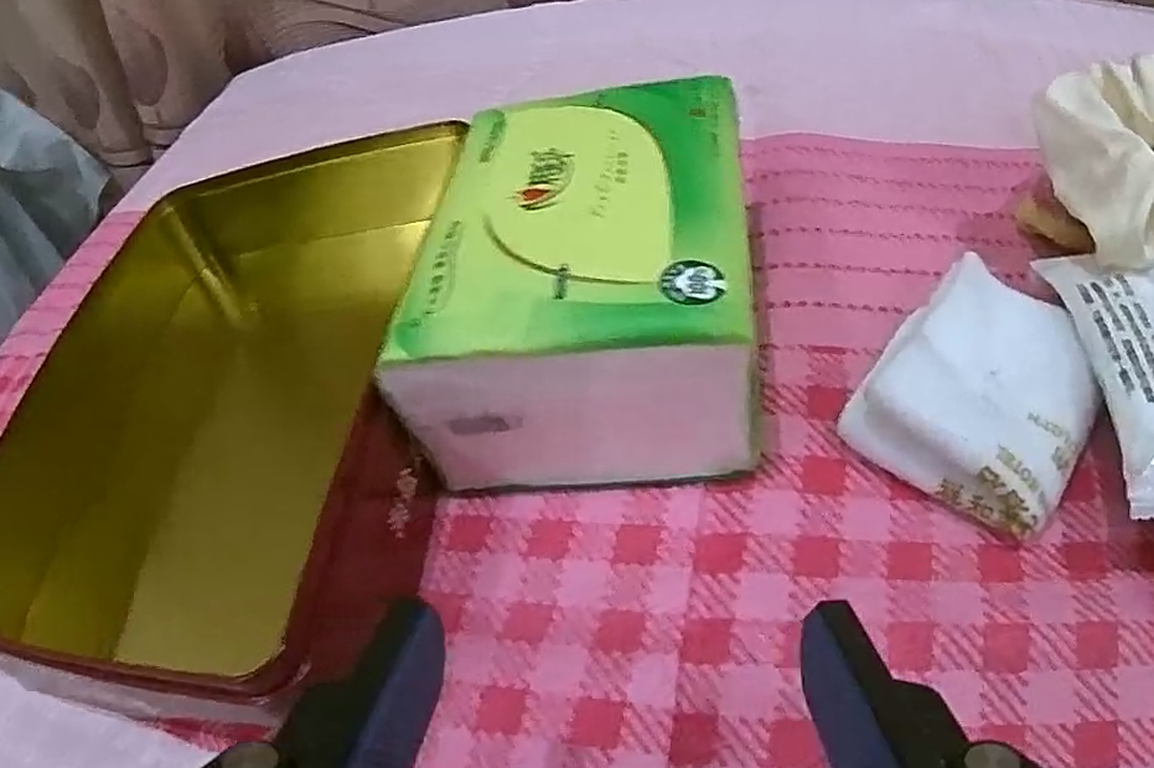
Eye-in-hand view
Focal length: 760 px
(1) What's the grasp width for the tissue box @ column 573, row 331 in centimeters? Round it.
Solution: 10 cm.
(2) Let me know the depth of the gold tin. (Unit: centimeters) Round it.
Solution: 26 cm.
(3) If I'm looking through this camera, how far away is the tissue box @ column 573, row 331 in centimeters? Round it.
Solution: 20 cm.
